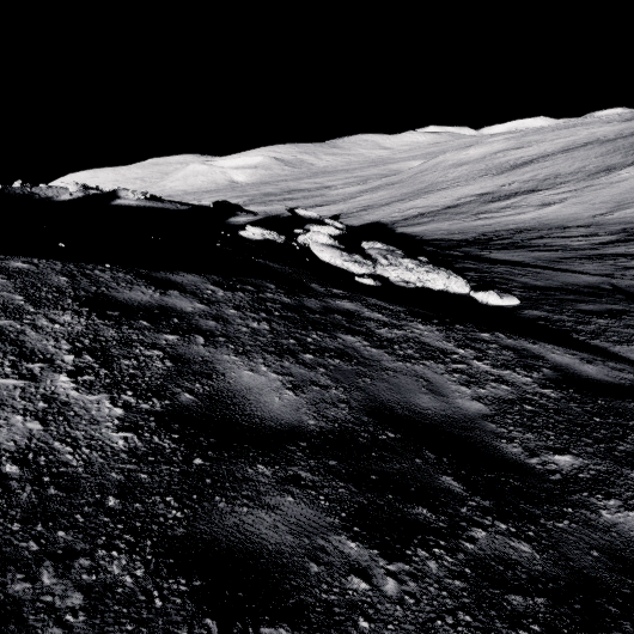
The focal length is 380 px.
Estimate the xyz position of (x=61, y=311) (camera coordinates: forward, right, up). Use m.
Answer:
(3.85, -2.55, 0.04)

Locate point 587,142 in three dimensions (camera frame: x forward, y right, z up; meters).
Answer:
(49.04, 34.24, 21.87)

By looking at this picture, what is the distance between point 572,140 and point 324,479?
70759 millimetres

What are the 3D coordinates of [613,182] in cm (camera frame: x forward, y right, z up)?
(2771, 2125, 959)

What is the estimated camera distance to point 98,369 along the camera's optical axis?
10.3 ft

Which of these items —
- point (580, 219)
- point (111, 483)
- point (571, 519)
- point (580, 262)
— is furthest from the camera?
point (580, 219)

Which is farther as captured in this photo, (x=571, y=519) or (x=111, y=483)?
(x=571, y=519)

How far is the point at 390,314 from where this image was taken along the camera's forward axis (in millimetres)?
5848

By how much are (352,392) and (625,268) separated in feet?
43.2

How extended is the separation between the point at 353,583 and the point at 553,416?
2955mm

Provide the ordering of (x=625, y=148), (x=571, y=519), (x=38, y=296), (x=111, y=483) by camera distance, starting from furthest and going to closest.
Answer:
(x=625, y=148), (x=38, y=296), (x=571, y=519), (x=111, y=483)

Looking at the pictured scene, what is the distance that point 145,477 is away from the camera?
2.25 m

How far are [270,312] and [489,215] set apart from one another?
29.1 m

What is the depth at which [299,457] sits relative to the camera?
104 inches

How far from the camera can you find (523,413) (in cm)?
379

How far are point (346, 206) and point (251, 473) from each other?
2426 inches

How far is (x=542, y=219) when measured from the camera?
79.4 ft

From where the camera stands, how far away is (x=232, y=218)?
2315 centimetres

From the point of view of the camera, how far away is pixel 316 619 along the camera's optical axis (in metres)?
1.62

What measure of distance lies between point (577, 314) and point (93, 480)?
8.55 m

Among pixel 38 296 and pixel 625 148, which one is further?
pixel 625 148

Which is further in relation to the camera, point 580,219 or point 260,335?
point 580,219

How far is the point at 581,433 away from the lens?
3.50m
